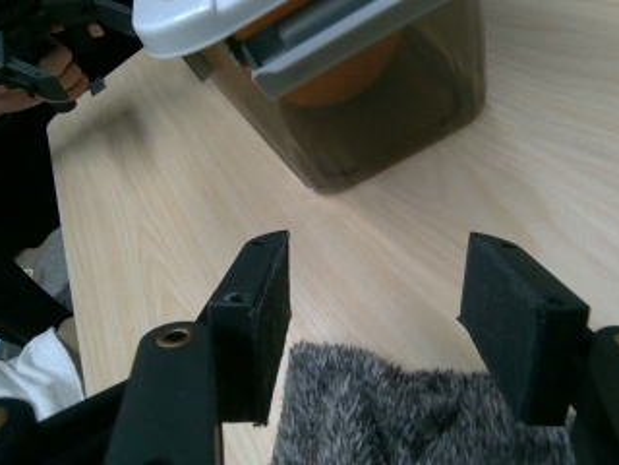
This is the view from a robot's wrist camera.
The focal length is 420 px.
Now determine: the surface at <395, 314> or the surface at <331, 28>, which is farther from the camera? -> the surface at <395, 314>
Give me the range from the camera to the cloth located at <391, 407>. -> Depth: 154 millimetres.
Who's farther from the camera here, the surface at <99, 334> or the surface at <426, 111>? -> The surface at <99, 334> is further away.
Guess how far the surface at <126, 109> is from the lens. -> It's 494 millimetres away.
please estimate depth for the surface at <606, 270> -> Roughly 166 millimetres from the viewpoint.
